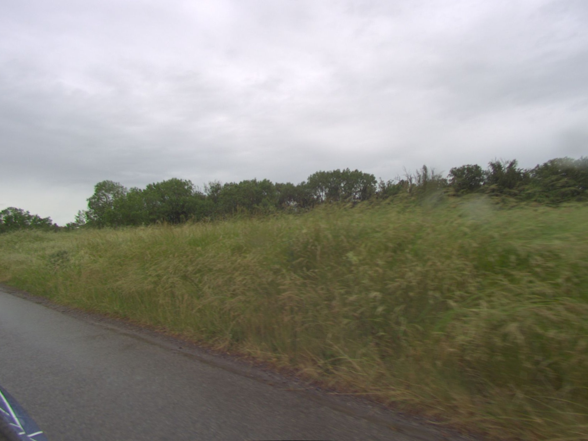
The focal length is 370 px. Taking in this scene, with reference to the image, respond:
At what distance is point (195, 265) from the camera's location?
6.91 m

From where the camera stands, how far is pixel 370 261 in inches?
202

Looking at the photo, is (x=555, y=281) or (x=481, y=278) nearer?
(x=555, y=281)

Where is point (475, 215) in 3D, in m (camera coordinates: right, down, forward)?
(2.28, -0.06, 4.58)

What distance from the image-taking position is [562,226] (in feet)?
12.6

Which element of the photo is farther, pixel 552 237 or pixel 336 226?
pixel 336 226

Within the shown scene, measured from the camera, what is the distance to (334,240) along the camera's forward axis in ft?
18.1

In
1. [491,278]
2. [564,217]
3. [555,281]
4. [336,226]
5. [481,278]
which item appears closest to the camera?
[555,281]

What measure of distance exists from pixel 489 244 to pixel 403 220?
1.25m

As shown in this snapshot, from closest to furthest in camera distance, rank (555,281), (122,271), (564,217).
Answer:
(555,281), (564,217), (122,271)

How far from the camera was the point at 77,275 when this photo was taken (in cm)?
855

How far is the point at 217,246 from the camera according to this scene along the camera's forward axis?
24.6 feet

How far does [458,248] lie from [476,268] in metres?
0.95

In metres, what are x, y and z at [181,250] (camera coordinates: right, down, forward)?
(-2.40, 0.63, 7.87)

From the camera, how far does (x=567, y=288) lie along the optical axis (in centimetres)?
332

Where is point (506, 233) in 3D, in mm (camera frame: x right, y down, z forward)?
(2330, 144, 3991)

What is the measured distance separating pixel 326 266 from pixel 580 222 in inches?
120

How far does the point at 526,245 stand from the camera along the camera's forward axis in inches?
148

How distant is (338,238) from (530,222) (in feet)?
8.01

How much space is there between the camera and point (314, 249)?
5585 millimetres

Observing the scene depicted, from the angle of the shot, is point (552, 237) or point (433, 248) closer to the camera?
point (552, 237)

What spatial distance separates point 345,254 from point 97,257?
647cm

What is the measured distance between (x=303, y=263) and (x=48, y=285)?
736 cm
